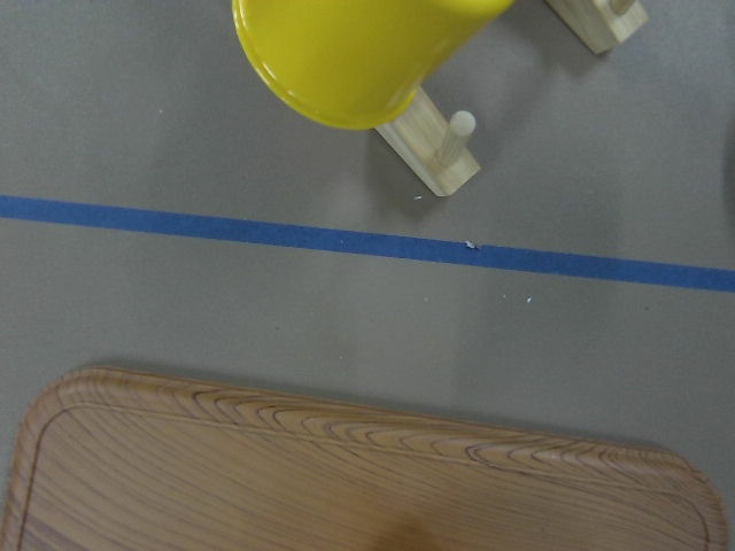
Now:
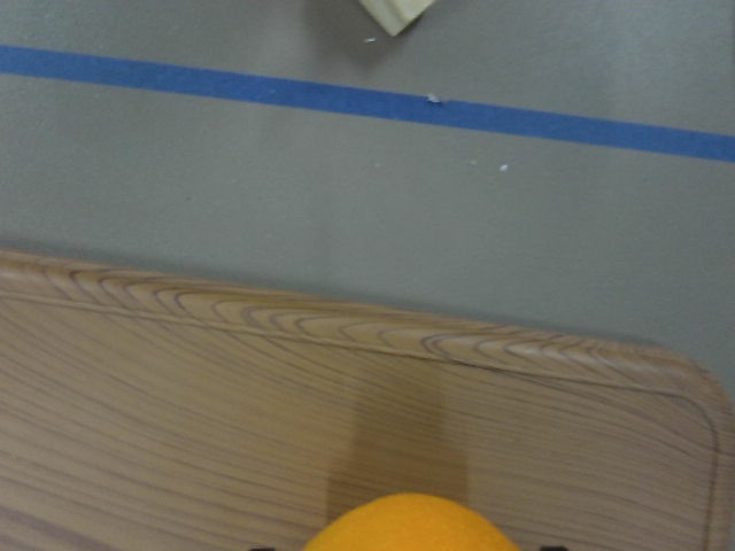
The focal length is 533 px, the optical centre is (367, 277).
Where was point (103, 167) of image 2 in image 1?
[212, 304]
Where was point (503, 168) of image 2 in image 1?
[528, 300]
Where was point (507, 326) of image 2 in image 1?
[533, 433]
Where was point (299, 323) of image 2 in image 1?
[368, 435]
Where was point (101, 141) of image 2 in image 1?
[210, 284]
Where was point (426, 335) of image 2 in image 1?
[469, 445]
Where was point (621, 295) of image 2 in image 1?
[628, 405]
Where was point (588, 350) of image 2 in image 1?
[600, 455]
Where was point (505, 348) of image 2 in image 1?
[532, 455]
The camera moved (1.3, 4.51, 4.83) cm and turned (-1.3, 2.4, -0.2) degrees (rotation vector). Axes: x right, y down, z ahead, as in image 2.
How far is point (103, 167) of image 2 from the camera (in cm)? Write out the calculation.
Same point in image 1: (212, 304)
Lens distortion: small
Without the rotation = (212, 304) rotated by (1.3, -2.4, 0.2) degrees = (188, 292)
Shift in y = 292 − 167 = 125 px
Pixels from centre = 292 − 277 = 15 px
Depth = (focal length × move down − pixels from centre × move ahead) ÷ shift = (533 × 4.51 − 15 × 4.83) ÷ 125 = (2403.83 − 72.45) ÷ 125 = 2331.38 ÷ 125 = 18.7 cm
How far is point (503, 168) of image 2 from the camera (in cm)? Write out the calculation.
Same point in image 1: (528, 300)
Lens distortion: small
Without the rotation = (528, 300) rotated by (1.3, -2.4, 0.2) degrees = (504, 288)
Shift in y = 288 − 168 = 120 px
Pixels from centre = 288 − 277 = 11 px
Depth = (focal length × move down − pixels from centre × move ahead) ÷ shift = (533 × 4.51 − 11 × 4.83) ÷ 120 = (2403.83 − 53.13) ÷ 120 = 2350.7 ÷ 120 = 19.6 cm
